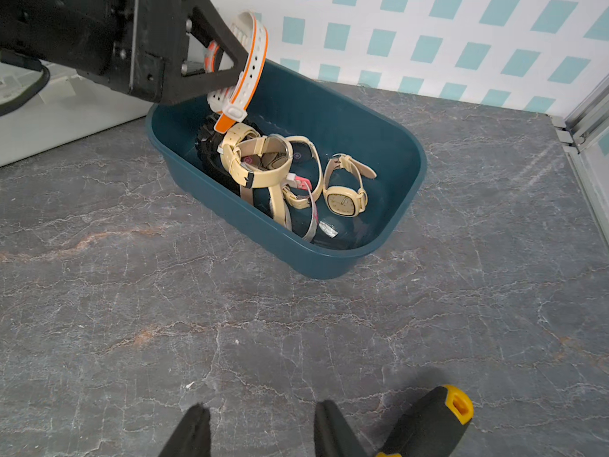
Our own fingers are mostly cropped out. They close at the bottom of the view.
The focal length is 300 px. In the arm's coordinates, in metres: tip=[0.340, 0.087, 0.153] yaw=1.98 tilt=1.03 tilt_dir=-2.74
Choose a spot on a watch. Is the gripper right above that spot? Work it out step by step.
Watch: at (249, 67)
Where the gripper would land: (256, 445)
Error right in the picture: about -0.011 m
Error up in the picture: about 0.223 m
Picture right, in the arm's axes = (cos(yaw), sin(yaw)) = (cos(1.98), sin(1.98)) = (-0.398, 0.917)
Picture up, in the arm's axes = (-sin(yaw), cos(yaw)) = (-0.917, -0.398)
Move = error right * picture right + error up * picture up = -0.011 * (-0.398, 0.917) + 0.223 * (-0.917, -0.398) = (-0.200, -0.099) m
Target = tip + move = (0.340, 0.087) + (-0.200, -0.099) = (0.140, -0.012) m
Length of the move = sqrt((-0.200)^2 + (-0.099)^2) = 0.223 m
Lined up (within 0.02 m)? 0.223 >= 0.02, so no
